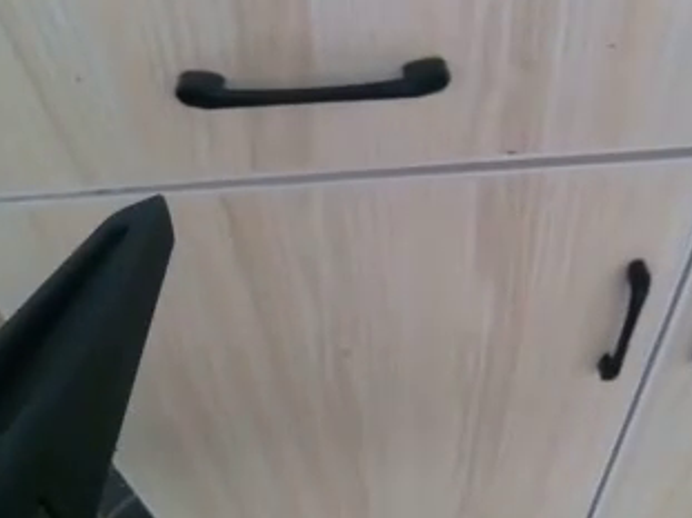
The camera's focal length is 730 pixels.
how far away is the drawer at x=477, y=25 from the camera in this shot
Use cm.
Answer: 35.1
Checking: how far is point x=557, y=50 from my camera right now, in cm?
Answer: 36.6
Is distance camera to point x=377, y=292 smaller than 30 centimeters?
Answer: nope
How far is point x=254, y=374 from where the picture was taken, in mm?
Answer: 624
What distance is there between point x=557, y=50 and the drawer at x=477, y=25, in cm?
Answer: 4.7
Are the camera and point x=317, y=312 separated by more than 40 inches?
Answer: nope
